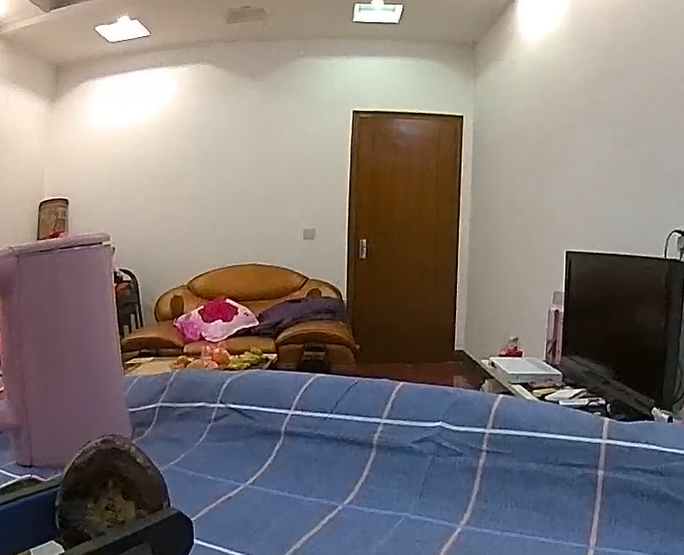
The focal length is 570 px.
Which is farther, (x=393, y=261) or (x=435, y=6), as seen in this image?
(x=393, y=261)

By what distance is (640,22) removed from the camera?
1842 millimetres

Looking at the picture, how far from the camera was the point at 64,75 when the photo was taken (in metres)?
4.437

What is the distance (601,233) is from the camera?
2194 millimetres

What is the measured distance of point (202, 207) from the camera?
4.485 meters

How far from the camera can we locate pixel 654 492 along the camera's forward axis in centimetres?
32.5

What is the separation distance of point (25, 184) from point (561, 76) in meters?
3.910

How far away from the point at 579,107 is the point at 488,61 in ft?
6.042

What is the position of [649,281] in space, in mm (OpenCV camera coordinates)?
(902, -28, 1533)

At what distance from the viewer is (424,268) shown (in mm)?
4593

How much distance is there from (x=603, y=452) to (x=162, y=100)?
4755 millimetres

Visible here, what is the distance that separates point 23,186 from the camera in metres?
4.086

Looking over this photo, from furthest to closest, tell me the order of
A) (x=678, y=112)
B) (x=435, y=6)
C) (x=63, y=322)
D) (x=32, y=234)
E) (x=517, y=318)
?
(x=32, y=234), (x=435, y=6), (x=517, y=318), (x=678, y=112), (x=63, y=322)

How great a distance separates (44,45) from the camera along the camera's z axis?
4.021 meters

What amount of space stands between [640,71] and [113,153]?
3.950 m

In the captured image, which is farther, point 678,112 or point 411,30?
point 411,30

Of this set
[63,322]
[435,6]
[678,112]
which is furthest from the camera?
[435,6]

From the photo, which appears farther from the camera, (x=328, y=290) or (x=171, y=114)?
(x=171, y=114)

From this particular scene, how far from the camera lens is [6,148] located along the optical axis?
3805 mm

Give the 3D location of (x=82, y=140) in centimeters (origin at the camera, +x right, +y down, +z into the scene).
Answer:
(-221.9, -129.0, 445.4)

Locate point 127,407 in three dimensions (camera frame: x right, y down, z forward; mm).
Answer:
(-248, 132, 608)

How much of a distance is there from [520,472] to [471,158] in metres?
4.413

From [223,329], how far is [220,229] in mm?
1200
